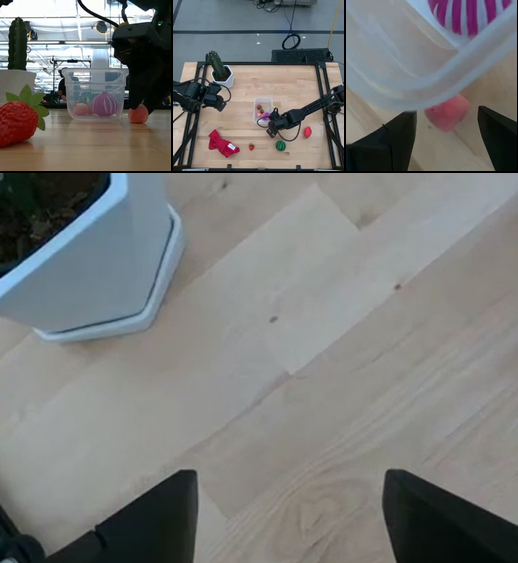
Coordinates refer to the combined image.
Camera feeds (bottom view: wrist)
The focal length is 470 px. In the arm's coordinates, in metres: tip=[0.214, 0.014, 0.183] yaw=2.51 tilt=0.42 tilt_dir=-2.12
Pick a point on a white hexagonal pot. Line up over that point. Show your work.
White hexagonal pot: at (4, 236)
Going straight down, the gripper lands at: (280, 463)
Gap right in the picture ≈ -0.121 m
Gap up in the picture ≈ 0.103 m
Picture right, in the arm's axes = (cos(yaw), sin(yaw)) = (cos(2.51), sin(2.51)) = (-0.807, 0.590)
Picture up, in the arm's axes = (-sin(yaw), cos(yaw)) = (-0.590, -0.807)
Move = gap right * picture right + gap up * picture up = -0.121 * (-0.807, 0.590) + 0.103 * (-0.590, -0.807) = (0.037, -0.155) m
Target = tip + move = (0.214, 0.014) + (0.037, -0.155) = (0.251, -0.141) m
Length of the move = sqrt(0.037^2 + (-0.155)^2) = 0.159 m
Lined up already (within 0.02 m)? 0.159 >= 0.02, so no
